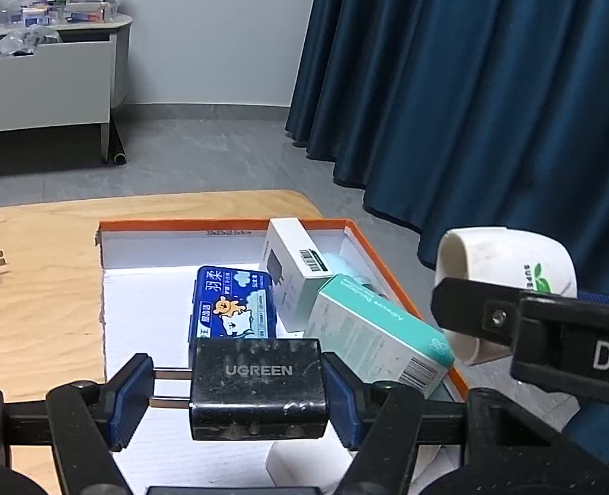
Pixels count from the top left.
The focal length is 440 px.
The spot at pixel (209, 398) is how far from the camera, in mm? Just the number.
124
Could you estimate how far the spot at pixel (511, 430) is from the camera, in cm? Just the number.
8.4
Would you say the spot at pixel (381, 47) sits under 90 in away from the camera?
Yep.
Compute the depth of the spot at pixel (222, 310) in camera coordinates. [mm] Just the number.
293
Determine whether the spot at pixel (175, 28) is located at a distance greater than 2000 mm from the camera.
Nope.
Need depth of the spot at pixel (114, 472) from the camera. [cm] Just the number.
6.2
